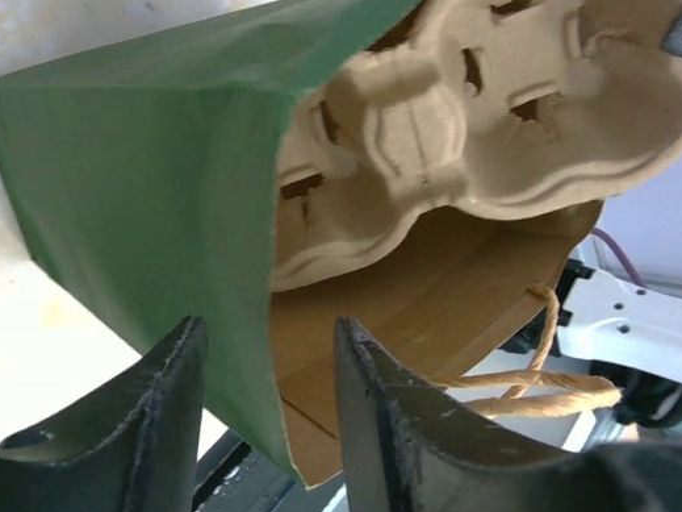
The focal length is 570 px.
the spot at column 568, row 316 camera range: 49 cm
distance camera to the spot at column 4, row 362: 34 cm
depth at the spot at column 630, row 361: 49 cm
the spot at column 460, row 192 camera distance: 24 cm
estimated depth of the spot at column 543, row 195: 24 cm
